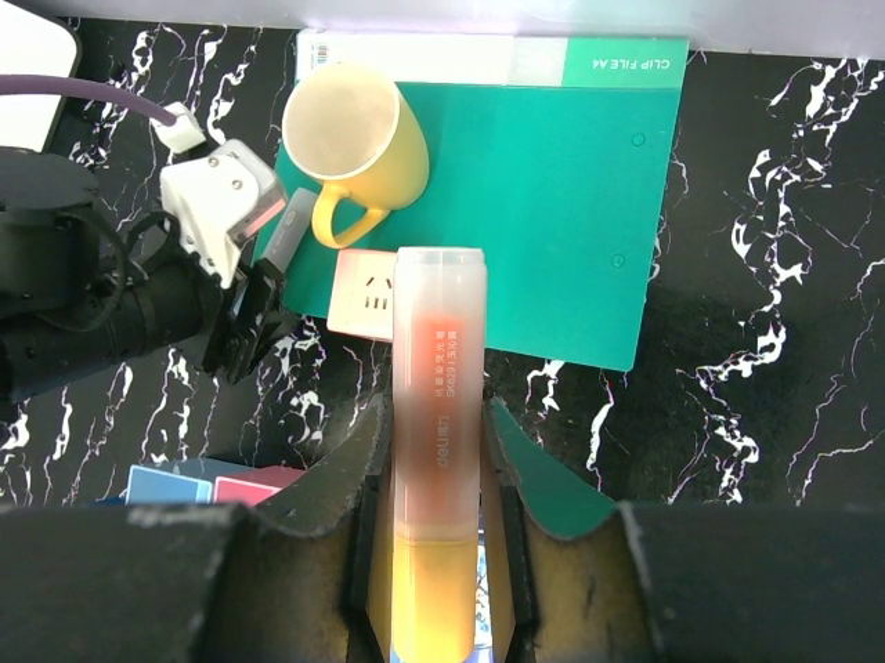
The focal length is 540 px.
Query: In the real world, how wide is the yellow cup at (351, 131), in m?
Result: 0.085m
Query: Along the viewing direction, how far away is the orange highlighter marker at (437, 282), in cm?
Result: 13.5cm
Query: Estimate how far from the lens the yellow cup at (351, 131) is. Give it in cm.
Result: 39.3cm
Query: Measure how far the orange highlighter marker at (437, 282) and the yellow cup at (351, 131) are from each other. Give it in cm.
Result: 29.9cm
